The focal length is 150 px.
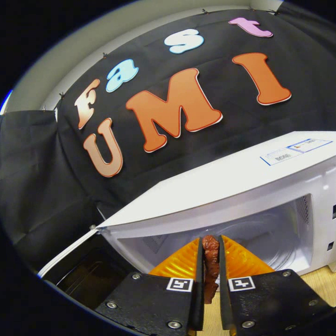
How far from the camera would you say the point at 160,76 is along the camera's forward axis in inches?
21.99

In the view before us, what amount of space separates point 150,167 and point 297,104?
0.71 meters

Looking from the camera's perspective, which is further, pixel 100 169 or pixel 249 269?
pixel 100 169

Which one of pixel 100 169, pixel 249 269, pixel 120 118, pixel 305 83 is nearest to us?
pixel 249 269

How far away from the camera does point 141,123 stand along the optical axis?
0.64 metres

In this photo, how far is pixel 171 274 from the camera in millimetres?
77

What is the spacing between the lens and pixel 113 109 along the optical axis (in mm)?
687

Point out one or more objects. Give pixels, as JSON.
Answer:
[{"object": "white microwave", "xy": [282, 167]}]

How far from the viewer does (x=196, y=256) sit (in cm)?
9.9

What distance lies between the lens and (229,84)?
0.46 meters

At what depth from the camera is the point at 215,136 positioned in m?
0.53

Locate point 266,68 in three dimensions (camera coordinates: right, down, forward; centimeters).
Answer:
(35.3, -47.9, 37.9)

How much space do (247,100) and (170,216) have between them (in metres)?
0.54

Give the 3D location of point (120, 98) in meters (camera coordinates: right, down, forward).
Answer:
(-0.263, -0.389, 0.659)

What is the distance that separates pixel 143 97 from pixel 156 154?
0.31 meters

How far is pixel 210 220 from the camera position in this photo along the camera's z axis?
0.439 feet

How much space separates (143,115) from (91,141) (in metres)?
0.41

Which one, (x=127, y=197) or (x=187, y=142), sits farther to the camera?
(x=127, y=197)
